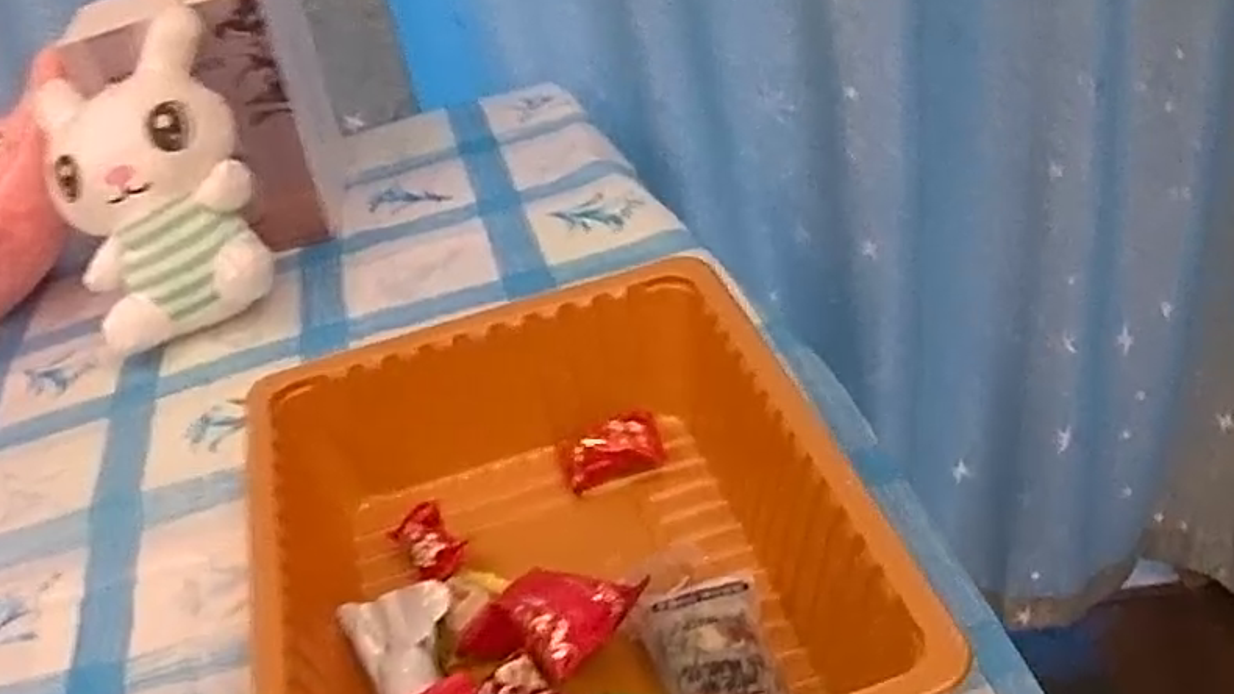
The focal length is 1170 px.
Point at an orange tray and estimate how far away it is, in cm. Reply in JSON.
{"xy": [453, 413], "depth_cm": 53.0}
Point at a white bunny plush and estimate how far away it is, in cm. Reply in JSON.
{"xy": [150, 174], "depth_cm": 63.7}
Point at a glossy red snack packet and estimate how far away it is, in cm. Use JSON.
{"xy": [567, 611], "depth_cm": 41.7}
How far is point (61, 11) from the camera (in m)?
0.911
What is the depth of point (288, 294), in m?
0.710
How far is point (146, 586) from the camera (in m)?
0.528
